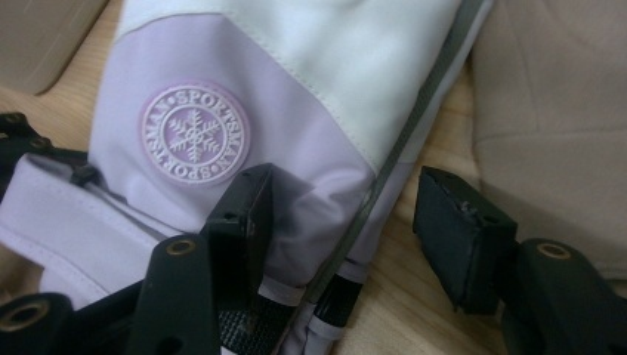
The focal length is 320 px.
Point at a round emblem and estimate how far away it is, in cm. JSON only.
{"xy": [194, 122], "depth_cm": 9.4}
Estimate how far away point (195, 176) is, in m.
0.096
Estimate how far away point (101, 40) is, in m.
0.253
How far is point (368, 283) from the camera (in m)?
0.118
